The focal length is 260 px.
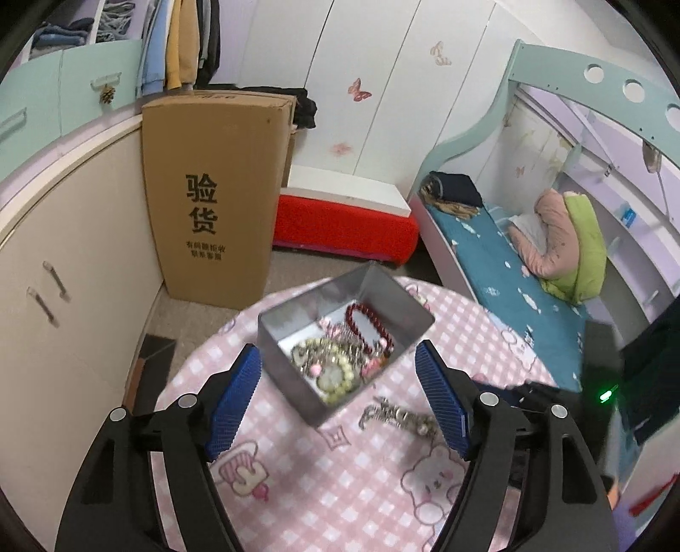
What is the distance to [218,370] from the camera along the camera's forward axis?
0.224 metres

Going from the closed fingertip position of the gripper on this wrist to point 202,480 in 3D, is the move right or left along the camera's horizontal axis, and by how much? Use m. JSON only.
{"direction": "left", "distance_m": 0.032}

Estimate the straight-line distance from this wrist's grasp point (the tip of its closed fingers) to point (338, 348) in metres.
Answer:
0.137

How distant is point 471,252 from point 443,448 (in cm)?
107.2

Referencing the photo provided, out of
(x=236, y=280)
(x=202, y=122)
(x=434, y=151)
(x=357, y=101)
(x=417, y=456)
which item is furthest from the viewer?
(x=434, y=151)

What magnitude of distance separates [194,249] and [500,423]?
983 millimetres

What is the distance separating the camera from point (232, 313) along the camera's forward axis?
107.9cm

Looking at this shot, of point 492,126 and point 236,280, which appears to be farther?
point 492,126

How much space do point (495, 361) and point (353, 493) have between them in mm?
264

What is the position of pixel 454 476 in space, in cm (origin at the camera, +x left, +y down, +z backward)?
(-12.1, 19.7, -19.3)

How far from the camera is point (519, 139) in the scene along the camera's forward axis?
3.992ft

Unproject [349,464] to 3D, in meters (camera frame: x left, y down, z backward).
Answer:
(-0.012, 0.160, -0.191)

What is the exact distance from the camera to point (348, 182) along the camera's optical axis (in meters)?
1.338

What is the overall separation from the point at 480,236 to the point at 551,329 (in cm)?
62.9

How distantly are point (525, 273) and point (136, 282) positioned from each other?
1802 millimetres

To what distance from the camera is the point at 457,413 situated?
0.232 ft

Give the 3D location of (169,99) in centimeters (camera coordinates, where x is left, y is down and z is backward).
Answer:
(49.3, -54.6, -51.5)

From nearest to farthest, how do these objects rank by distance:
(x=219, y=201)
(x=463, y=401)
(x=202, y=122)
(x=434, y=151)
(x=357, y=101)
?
(x=463, y=401) → (x=202, y=122) → (x=219, y=201) → (x=357, y=101) → (x=434, y=151)

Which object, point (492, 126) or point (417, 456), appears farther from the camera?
point (492, 126)

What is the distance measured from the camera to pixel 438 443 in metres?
0.218

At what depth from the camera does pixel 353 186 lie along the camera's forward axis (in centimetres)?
131.7

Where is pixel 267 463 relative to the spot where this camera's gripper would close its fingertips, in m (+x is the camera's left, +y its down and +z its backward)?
(0.056, 0.116, -0.045)

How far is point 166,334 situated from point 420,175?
1570mm

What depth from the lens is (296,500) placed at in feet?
0.517

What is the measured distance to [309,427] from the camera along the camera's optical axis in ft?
0.682

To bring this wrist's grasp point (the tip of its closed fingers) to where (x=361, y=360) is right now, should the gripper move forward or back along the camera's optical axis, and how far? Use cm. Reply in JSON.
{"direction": "forward", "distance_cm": 13.1}

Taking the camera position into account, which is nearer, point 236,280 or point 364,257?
point 236,280
